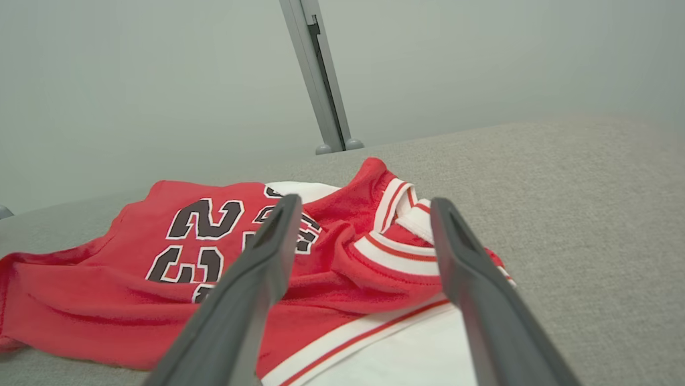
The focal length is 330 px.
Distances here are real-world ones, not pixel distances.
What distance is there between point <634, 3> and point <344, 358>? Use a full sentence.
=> Point <344, 358> lies at a distance from point <634, 3> of about 74.0cm.
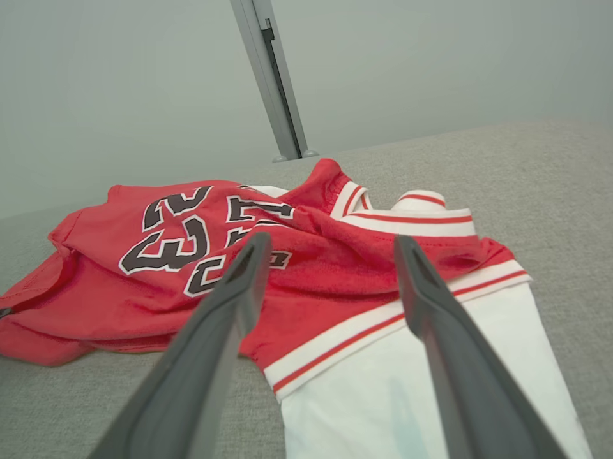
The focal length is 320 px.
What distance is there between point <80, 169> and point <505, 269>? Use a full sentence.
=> Point <505, 269> lies at a distance from point <80, 169> of about 92.5cm.
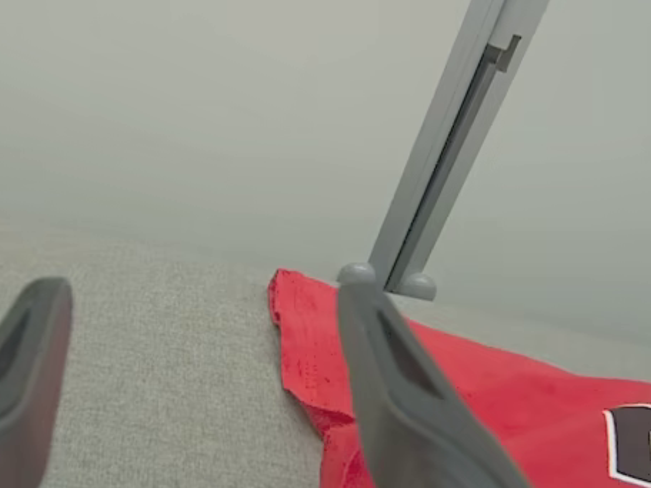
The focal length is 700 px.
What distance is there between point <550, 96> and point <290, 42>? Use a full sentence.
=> Point <290, 42> lies at a distance from point <550, 96> of about 26.3cm.
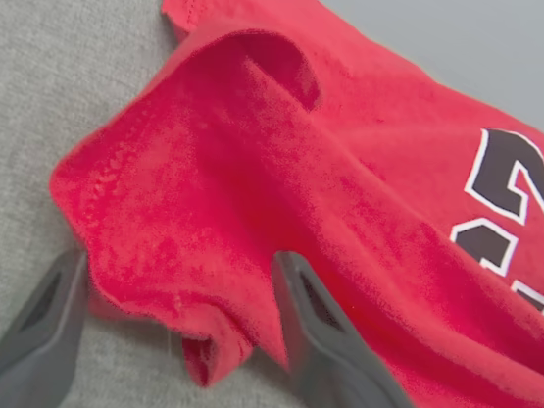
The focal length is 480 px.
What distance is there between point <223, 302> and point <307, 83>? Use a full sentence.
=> Point <307, 83> lies at a distance from point <223, 302> of about 6.0cm.
